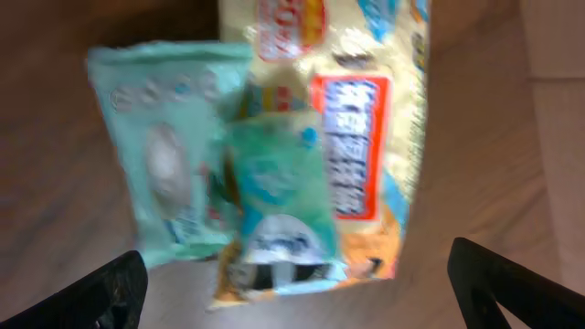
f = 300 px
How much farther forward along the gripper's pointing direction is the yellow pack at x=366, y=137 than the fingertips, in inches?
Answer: 3.5
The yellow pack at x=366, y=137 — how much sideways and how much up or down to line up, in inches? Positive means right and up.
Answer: [+1.7, +0.6]
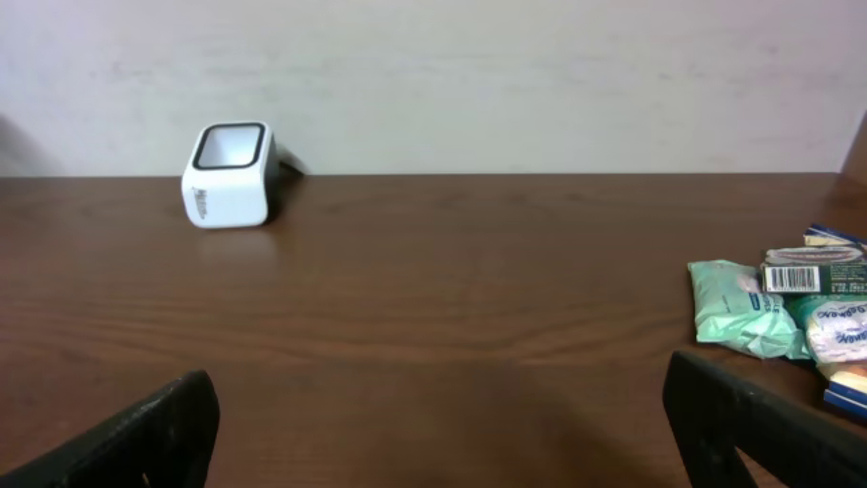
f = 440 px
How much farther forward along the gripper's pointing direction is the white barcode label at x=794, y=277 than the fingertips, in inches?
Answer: 8.5
